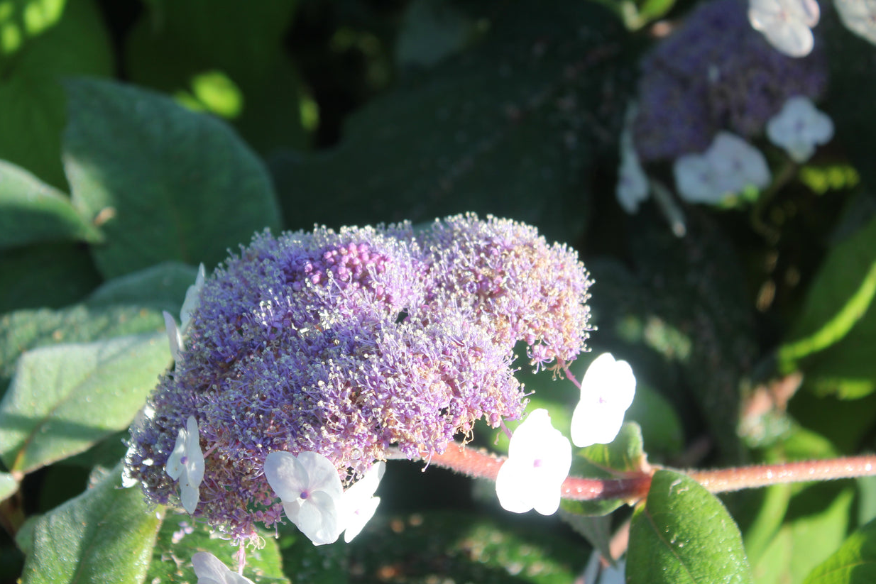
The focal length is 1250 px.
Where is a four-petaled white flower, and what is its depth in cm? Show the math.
Location: (534, 466)
Opposite edges: (522, 512), (546, 411)
Size in the image = sqrt((546 - 522)**2 + (512 - 411)**2) = 104 px
Actual size ~ 2.3 cm
Distance = focal length * actual size / size in the image = 1250 * 2.3 / 104 = 27.6 cm
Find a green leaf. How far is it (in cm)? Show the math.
Location: (461, 570)
Opposite edges: (352, 565), (580, 570)
Size in the image = sqrt((580 - 352)**2 + (570 - 565)**2) = 228 px
Actual size ~ 7.5 cm
Distance = focal length * actual size / size in the image = 1250 * 7.5 / 228 = 41.1 cm
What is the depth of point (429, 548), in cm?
41.7
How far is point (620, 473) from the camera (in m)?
0.327
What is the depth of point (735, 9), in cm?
45.8
